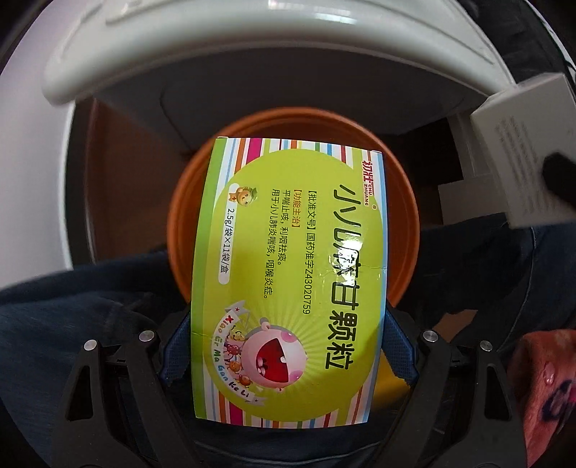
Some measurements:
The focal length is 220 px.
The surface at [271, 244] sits 0.082 metres from the camera.
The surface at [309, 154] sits 0.091 metres from the camera.
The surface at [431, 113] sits 0.338 metres from the camera.
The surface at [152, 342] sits 0.060 metres from the camera.
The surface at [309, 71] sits 0.205 metres from the camera.
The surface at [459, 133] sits 0.373 metres from the camera.
